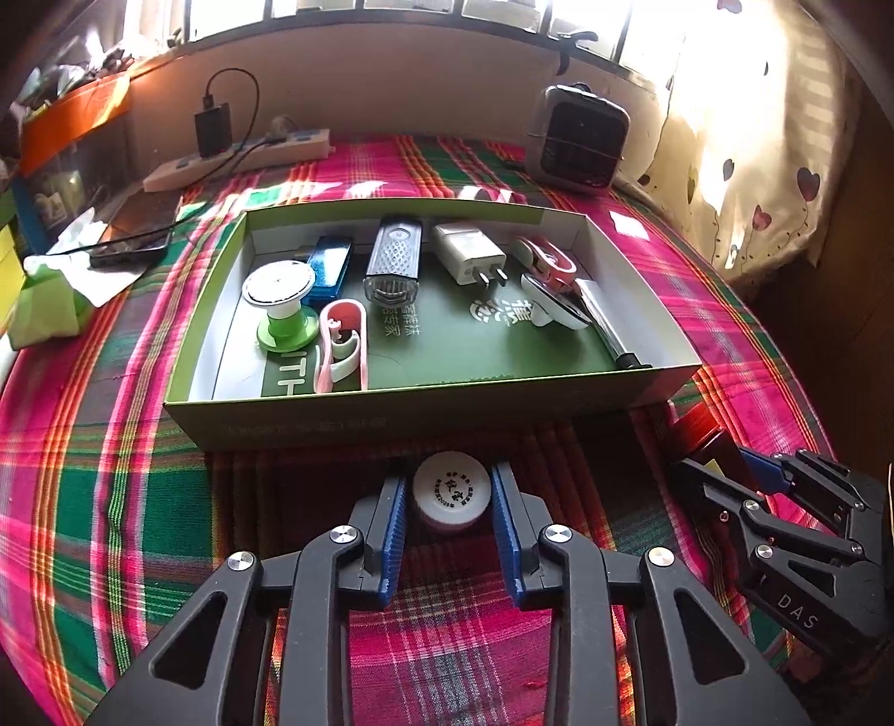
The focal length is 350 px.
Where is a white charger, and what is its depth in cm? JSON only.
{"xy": [467, 253], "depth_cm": 18.8}
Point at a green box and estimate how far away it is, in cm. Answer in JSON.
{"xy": [470, 361], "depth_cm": 16.7}
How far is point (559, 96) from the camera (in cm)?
27.1
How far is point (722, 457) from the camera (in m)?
0.120
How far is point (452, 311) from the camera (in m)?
0.186
